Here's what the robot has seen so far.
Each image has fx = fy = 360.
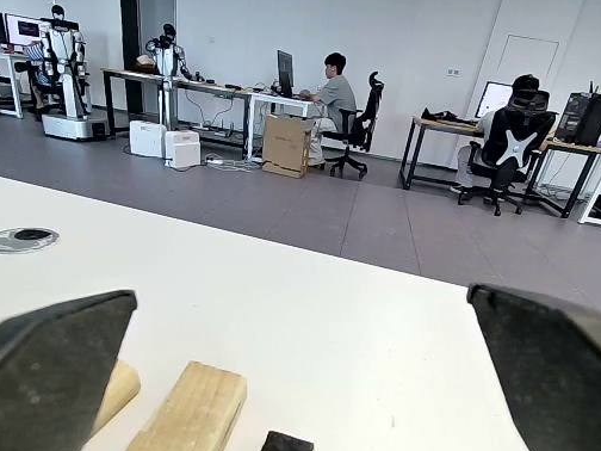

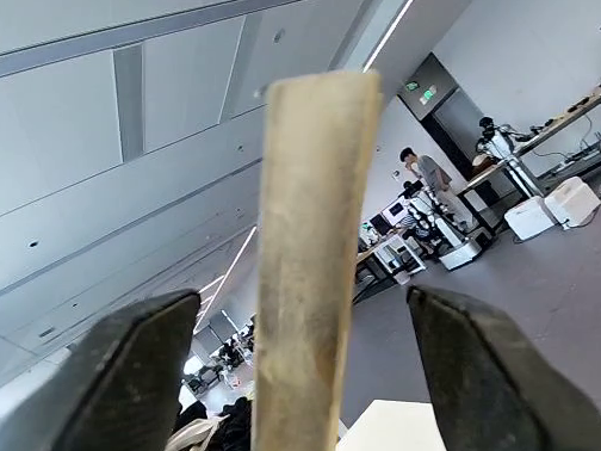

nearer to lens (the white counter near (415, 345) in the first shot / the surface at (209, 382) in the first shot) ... the surface at (209, 382) in the first shot
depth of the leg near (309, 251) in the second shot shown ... 86 millimeters
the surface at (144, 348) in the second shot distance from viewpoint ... 71 millimeters
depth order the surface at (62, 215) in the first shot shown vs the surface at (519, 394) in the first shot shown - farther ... the surface at (62, 215) in the first shot shown
